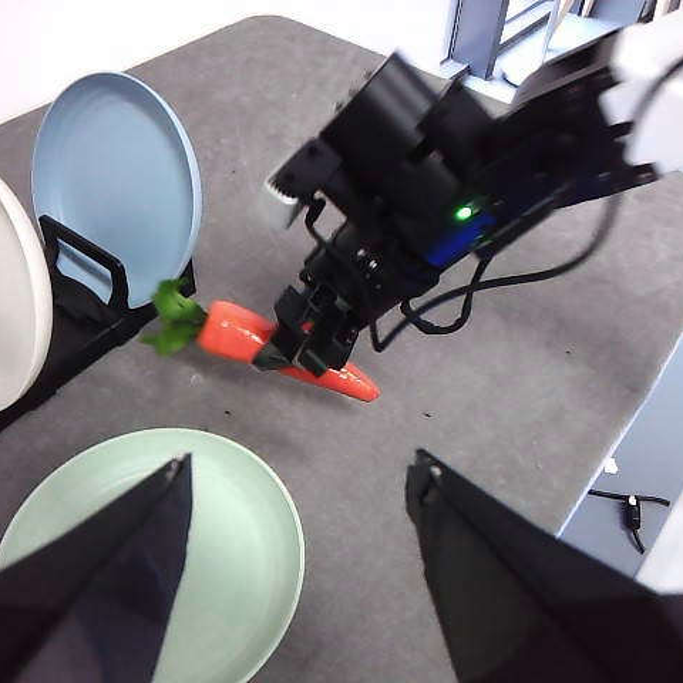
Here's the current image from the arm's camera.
The along-axis distance from the fingertips to the plate seen at (x=241, y=557) works out to 0.252 metres.
The remaining forward travel before the fingers are even with the carrot seen at (x=241, y=333) is 0.365 metres.
To line the gripper up with the plate seen at (x=241, y=557), it needs to move 0.042 metres to the left.
To point straight at the plate seen at (x=241, y=557), the robot's hand shifts in its camera picture down.
